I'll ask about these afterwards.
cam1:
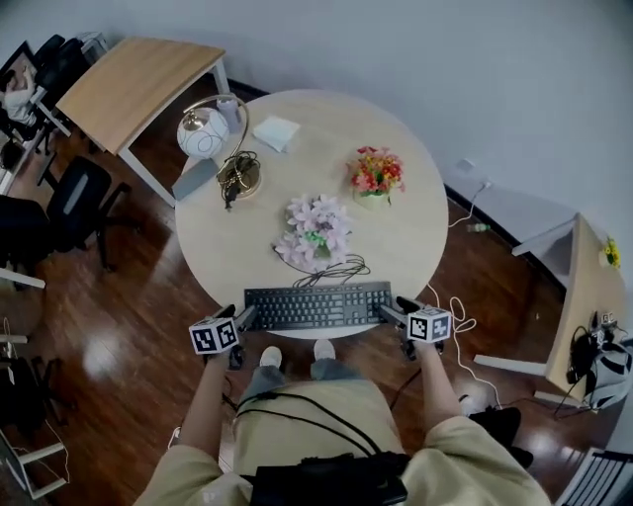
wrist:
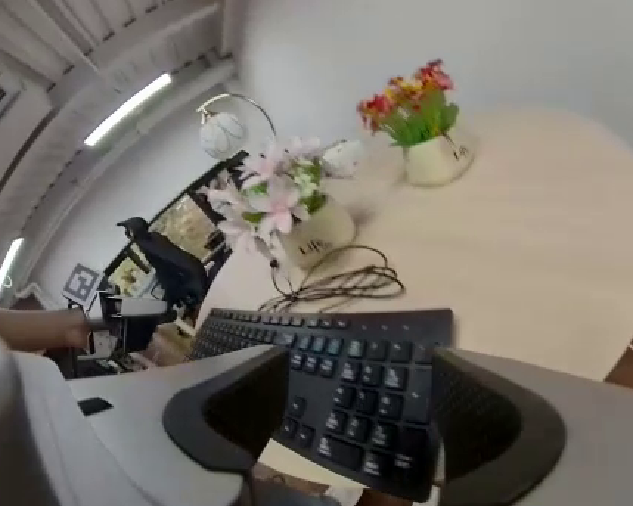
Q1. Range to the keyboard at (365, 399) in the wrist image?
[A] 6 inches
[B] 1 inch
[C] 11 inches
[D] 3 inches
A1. [A] 6 inches

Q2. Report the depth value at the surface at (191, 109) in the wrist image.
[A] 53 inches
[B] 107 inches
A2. [B] 107 inches

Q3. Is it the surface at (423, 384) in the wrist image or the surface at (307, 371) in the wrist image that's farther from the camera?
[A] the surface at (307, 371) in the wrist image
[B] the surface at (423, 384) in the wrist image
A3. [A] the surface at (307, 371) in the wrist image

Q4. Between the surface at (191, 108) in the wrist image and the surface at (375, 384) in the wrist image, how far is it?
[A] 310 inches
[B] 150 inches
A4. [B] 150 inches

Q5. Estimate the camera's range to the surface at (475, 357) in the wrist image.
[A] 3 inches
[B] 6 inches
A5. [A] 3 inches

